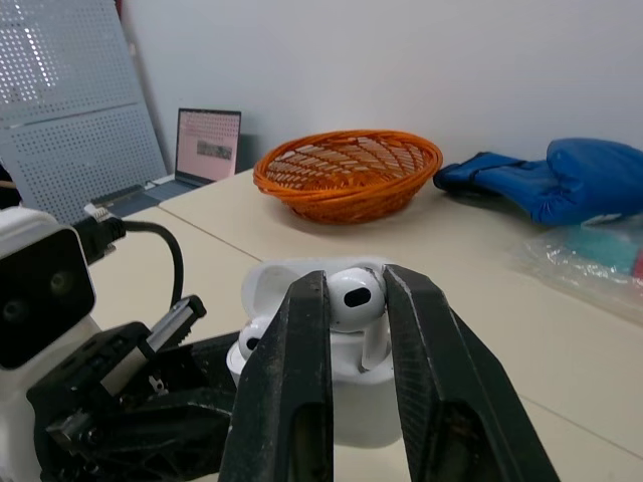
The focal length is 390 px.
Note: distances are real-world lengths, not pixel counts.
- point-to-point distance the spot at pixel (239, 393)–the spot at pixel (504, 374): 1.7 inches.
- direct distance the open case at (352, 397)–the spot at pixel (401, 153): 22.6 inches.
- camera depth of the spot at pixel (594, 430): 9.6 inches.
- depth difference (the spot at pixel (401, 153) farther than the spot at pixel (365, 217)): 3.5 inches.
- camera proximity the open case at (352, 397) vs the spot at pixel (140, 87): The open case at (352, 397).
